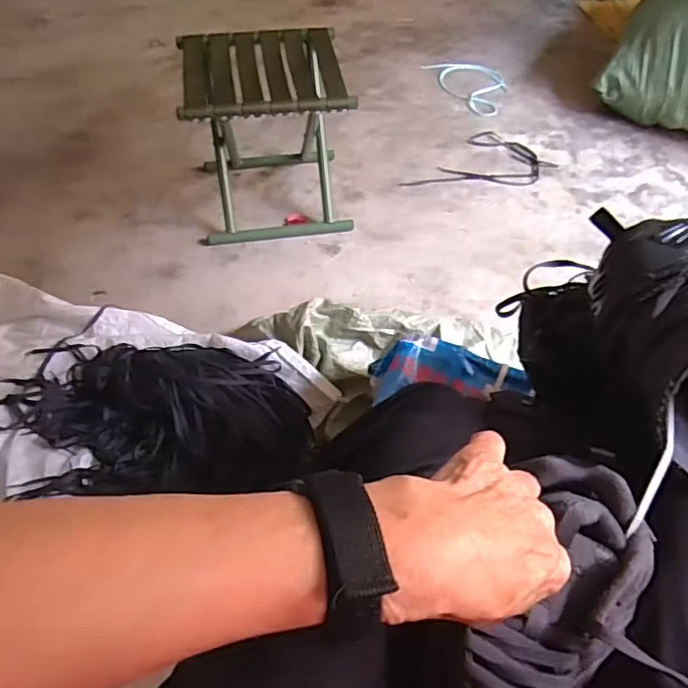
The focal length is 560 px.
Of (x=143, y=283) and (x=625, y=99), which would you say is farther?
(x=625, y=99)

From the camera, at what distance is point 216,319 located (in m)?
1.046

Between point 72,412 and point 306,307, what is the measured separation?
1.336 ft

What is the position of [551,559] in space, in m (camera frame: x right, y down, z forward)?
(0.097, 0.101, 0.263)

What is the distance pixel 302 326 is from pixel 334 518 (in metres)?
0.699

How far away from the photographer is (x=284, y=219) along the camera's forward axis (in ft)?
4.067

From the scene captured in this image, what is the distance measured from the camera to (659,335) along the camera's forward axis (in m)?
0.395

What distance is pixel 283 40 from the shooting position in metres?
1.076

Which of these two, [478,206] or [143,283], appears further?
[478,206]

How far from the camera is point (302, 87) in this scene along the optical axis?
1002mm

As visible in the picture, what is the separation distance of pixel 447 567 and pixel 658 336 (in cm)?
27.6

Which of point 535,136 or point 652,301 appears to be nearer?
point 652,301

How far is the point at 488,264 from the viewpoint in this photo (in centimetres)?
117.6

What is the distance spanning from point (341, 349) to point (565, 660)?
64.7 cm

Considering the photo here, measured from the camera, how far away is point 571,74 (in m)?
1.614

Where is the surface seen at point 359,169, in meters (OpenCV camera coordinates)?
(0.037, -0.414, 1.337)

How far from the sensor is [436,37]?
169.5cm

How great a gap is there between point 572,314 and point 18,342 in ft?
3.018

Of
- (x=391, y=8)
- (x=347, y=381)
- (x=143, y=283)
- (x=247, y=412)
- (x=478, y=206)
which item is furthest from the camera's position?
(x=391, y=8)

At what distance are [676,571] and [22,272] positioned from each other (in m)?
1.174

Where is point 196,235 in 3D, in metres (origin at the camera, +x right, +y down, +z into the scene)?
(-0.311, -0.229, 1.181)

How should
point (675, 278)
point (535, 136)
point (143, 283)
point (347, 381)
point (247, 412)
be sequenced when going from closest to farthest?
point (675, 278) < point (247, 412) < point (347, 381) < point (143, 283) < point (535, 136)

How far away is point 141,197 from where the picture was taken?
1257 millimetres
